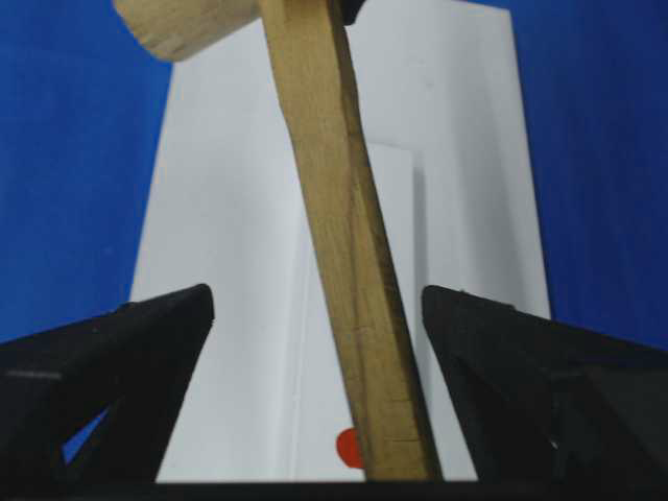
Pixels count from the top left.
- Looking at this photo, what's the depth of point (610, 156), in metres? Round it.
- Point (610, 156) sits about 0.43 metres away.
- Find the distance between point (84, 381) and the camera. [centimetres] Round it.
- I'd say 9 centimetres.
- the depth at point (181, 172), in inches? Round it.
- About 14 inches from the camera.
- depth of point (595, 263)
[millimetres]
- Roughly 392 millimetres from the viewpoint.
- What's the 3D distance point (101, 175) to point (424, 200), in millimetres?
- About 178 millimetres.
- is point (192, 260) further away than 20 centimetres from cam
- yes
